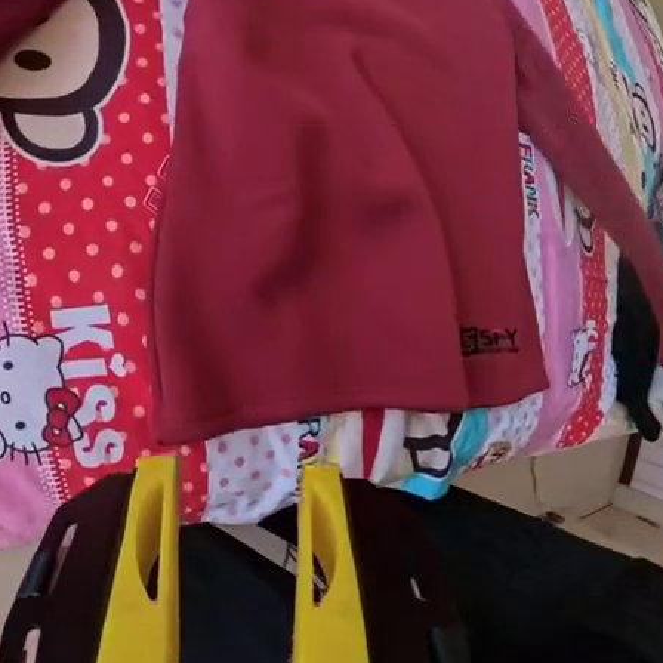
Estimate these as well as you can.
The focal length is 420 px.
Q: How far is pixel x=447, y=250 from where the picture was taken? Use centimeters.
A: 32.6 cm, roughly.
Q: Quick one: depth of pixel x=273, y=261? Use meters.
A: Its depth is about 0.267 m.
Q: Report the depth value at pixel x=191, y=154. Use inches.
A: Estimated at 9.7 in.
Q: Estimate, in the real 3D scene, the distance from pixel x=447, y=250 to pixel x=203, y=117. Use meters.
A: Just about 0.193 m.
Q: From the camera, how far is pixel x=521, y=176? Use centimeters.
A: It's roughly 43.2 cm from the lens.
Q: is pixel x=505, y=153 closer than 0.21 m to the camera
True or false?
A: false
